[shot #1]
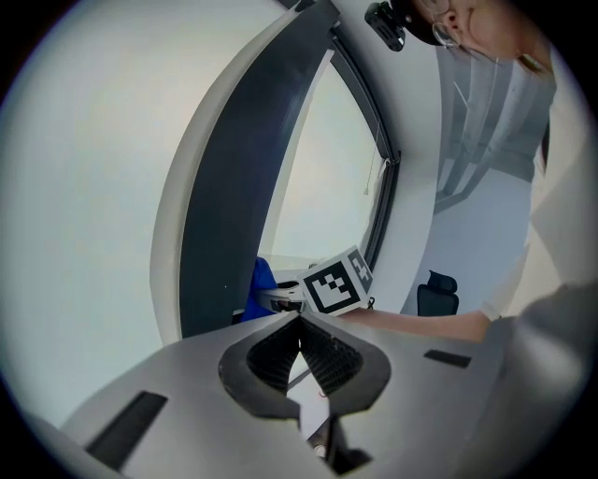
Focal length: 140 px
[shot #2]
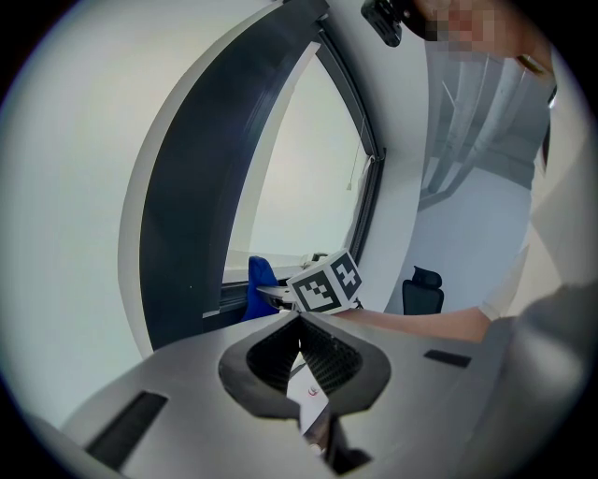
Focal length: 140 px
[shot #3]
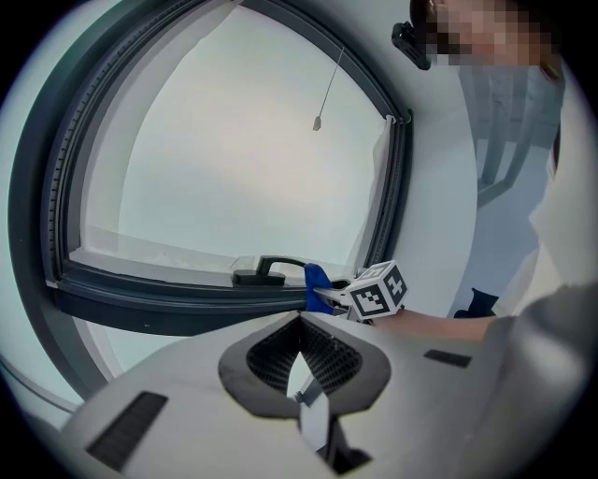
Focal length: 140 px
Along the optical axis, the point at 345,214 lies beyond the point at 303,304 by 0.111 meters.
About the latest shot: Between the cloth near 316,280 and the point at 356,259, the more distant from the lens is the point at 356,259.
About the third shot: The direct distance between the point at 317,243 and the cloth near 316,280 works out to 0.110 meters.
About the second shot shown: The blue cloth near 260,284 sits 0.275 meters from the camera.
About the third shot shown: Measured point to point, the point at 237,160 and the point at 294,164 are 0.124 meters apart.
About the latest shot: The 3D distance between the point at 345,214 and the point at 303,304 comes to 0.291 meters.
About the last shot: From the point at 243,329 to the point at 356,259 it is 0.507 meters.
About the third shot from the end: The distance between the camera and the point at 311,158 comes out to 0.358 meters.
